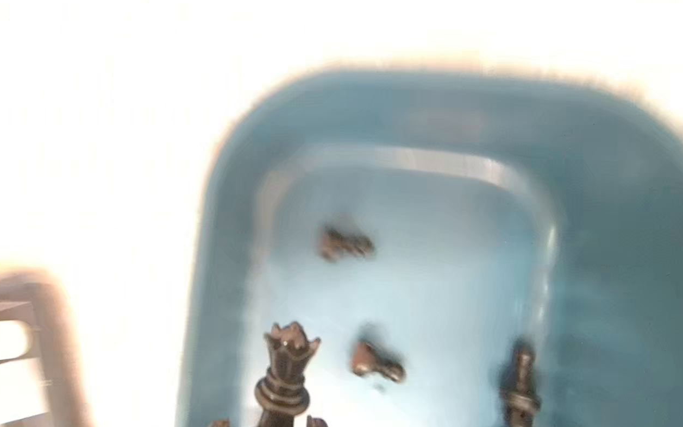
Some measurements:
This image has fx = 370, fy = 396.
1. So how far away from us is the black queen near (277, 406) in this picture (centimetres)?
7.6 centimetres
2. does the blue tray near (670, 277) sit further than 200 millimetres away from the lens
No
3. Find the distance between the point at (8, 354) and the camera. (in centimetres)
15.4 centimetres
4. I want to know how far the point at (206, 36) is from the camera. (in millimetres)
196 millimetres
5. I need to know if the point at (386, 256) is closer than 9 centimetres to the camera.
No
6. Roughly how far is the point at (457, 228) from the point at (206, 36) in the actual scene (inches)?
6.5 inches
